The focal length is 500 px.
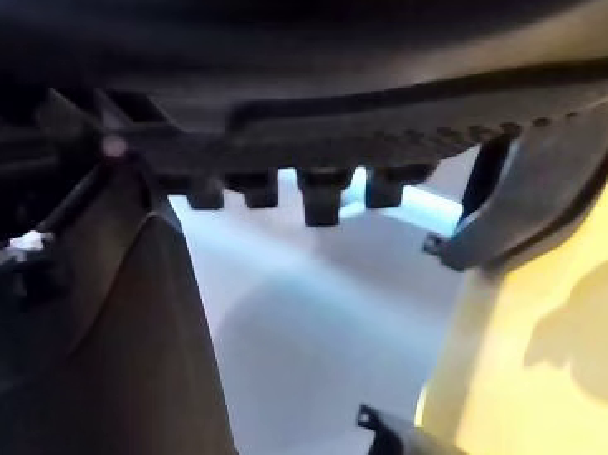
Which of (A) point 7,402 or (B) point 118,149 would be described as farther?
(B) point 118,149

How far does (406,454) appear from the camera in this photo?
7.65 inches

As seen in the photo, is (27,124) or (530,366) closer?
(27,124)

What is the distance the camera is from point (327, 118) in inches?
2.76

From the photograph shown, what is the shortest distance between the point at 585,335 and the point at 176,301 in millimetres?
180

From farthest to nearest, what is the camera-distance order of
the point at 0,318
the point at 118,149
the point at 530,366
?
the point at 530,366, the point at 118,149, the point at 0,318

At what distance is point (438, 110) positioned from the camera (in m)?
0.07

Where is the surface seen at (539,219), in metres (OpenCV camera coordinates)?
(0.116, -0.004, 0.269)

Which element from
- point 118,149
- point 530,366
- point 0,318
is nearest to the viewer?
point 0,318

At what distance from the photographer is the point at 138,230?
0.07 meters

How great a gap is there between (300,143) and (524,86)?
0.03m

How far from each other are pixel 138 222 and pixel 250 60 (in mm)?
26

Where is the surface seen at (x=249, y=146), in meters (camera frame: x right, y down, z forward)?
(-0.009, -0.013, 0.080)

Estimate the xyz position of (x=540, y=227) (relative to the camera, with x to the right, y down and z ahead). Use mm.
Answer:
(118, 0, 272)

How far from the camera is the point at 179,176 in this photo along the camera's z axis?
89mm

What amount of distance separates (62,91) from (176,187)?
3.7 centimetres

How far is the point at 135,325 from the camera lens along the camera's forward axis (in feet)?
0.20

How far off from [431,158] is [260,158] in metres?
0.03

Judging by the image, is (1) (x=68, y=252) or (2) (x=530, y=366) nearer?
(1) (x=68, y=252)

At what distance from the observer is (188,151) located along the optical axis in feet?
0.26

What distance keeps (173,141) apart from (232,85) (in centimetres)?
1.9

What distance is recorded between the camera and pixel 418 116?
0.232ft

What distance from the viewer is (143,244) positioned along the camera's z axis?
6.6 centimetres
